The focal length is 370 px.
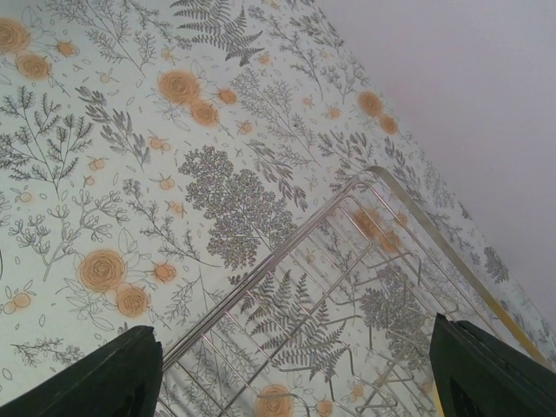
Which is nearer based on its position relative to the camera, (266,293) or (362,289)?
(266,293)

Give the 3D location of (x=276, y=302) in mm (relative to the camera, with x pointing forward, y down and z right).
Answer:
(405, 102, -1)

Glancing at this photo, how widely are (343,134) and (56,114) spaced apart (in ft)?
1.091

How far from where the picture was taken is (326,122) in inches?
19.58

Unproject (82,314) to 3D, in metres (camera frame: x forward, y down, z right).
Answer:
(0.342, 0.095, -0.176)

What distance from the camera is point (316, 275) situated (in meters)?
0.430

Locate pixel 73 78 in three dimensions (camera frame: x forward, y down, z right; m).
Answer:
(0.400, -0.136, -0.213)

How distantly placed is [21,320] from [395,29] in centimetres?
52.1

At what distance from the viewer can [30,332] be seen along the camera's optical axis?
326 mm

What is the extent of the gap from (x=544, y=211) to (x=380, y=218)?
0.204 m

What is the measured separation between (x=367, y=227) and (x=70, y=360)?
34.5 centimetres

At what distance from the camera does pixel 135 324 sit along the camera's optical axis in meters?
0.354

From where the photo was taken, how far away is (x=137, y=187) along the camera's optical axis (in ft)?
1.283

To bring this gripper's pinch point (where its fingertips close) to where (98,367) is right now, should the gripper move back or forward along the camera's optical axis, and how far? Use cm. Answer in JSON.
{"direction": "back", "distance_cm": 2.3}

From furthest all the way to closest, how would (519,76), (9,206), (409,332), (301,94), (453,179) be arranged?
1. (453,179)
2. (301,94)
3. (409,332)
4. (519,76)
5. (9,206)

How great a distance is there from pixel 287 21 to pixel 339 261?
1.119 feet

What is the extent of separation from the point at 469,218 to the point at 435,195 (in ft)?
0.220

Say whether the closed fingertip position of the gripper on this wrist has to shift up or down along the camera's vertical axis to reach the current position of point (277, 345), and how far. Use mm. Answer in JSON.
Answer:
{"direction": "down", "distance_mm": 110}

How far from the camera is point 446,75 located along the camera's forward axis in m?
0.458

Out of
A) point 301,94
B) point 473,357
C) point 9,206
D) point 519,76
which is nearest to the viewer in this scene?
point 473,357

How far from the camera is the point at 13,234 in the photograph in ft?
1.123

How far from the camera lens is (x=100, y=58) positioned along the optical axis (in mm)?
416

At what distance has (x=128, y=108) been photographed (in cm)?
41.1

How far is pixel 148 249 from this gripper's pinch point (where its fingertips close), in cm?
31.3

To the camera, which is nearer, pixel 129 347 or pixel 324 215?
pixel 129 347

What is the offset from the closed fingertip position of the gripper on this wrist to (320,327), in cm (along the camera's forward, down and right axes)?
(32.0, 9.8, 4.1)

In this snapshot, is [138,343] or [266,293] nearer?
[138,343]
